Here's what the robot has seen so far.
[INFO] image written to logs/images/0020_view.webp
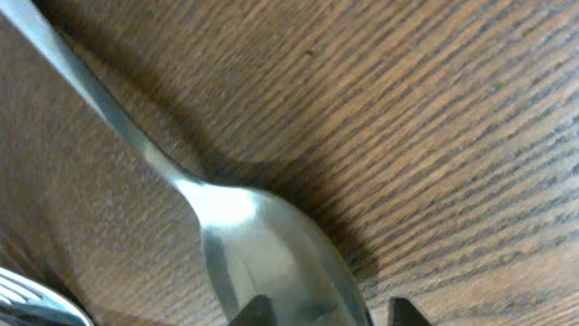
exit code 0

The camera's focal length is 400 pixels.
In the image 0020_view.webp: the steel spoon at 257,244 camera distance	4.1 inches
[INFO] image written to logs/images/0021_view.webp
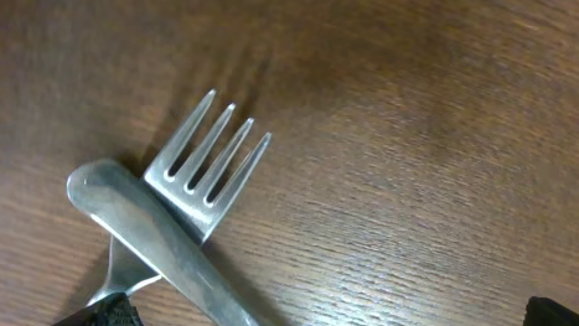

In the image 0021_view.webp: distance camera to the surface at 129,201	4.8 inches
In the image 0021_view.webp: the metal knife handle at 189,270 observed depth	5.0 inches
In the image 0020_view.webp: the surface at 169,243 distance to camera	4.7 inches
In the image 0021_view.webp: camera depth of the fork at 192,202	4.9 inches
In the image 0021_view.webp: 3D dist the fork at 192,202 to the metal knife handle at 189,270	0.9 inches
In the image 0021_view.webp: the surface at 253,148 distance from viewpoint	4.9 inches
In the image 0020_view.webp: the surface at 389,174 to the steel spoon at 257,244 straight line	1.5 inches
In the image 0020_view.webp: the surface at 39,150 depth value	4.8 inches
